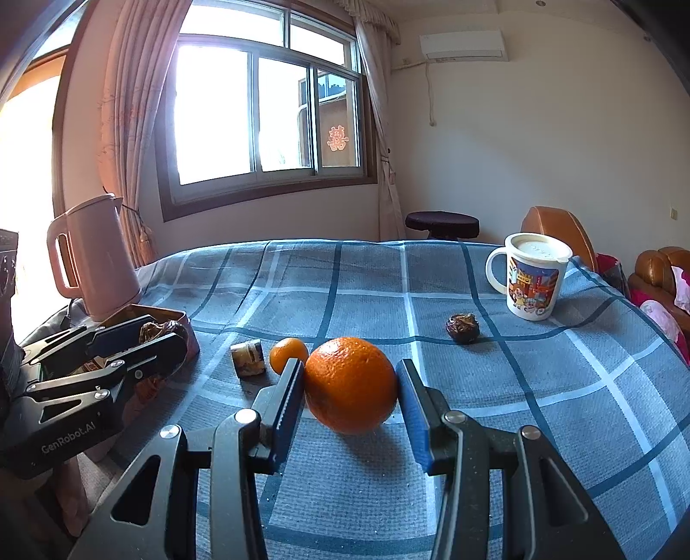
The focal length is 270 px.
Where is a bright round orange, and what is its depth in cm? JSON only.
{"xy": [350, 384], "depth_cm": 10.2}
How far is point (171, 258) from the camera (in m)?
0.47
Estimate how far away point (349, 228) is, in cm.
211.9
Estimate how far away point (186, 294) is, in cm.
40.0
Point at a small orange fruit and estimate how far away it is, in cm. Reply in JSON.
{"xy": [288, 349], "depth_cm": 23.2}
